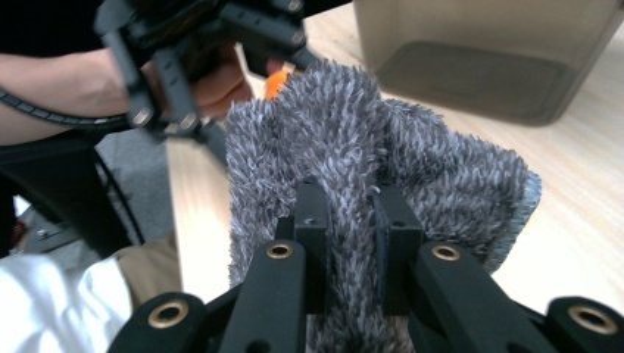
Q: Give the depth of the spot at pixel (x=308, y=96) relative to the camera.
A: 9.6 cm.
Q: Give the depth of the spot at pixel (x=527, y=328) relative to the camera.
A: 4.8 cm.
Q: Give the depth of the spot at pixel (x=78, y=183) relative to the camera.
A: 41.7 cm.
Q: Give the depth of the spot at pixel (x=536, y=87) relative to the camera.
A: 26.6 cm.
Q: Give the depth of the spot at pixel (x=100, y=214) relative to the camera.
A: 46.7 cm.
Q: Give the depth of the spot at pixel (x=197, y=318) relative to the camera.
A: 5.6 cm.
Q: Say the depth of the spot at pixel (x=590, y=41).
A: 22.4 cm.
